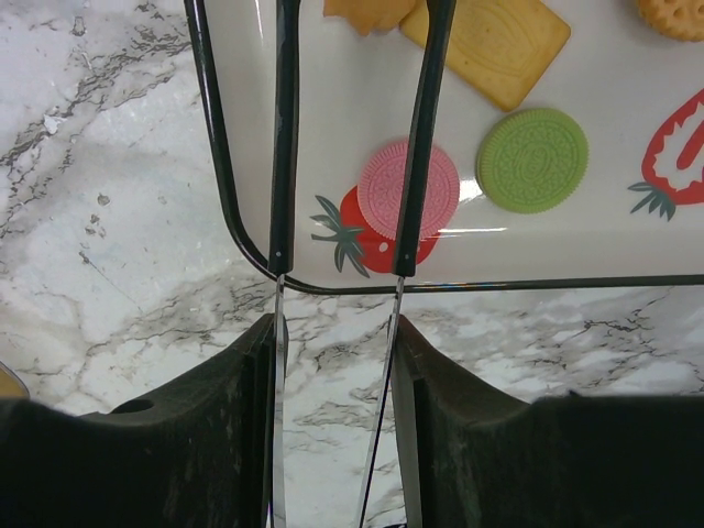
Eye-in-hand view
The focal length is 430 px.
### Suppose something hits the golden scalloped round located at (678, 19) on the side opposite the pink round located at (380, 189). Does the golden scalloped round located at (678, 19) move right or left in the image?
left

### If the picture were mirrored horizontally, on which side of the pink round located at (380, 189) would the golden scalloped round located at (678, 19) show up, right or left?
left

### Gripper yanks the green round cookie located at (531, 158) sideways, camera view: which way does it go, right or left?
left

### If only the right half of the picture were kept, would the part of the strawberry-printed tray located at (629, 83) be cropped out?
no

